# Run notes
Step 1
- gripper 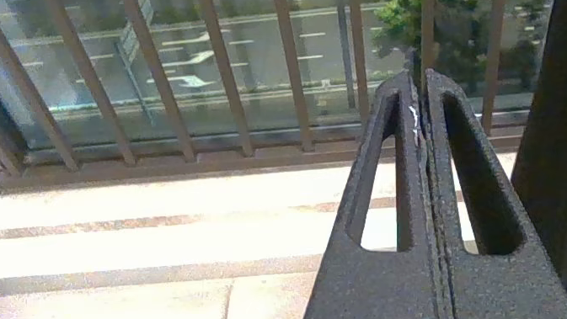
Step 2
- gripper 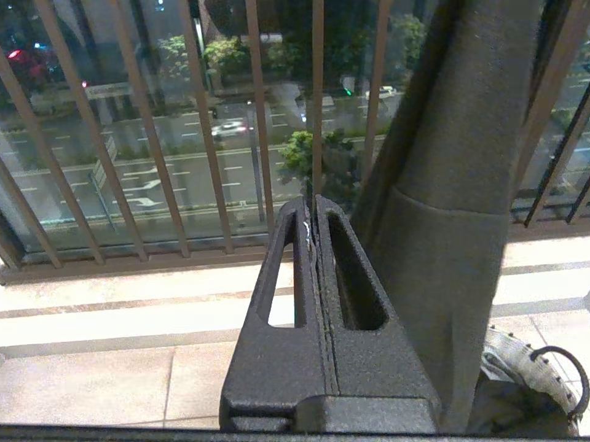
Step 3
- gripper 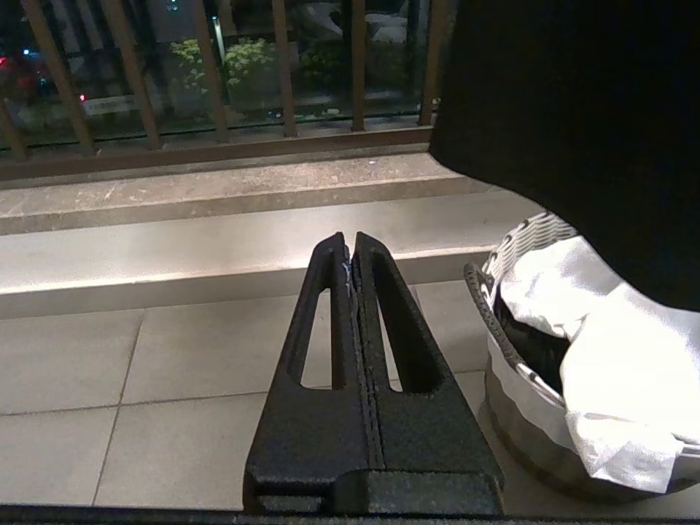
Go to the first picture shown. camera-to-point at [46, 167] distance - 49.4 inches
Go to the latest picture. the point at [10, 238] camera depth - 33.1 inches
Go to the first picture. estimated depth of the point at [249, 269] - 52.0 inches
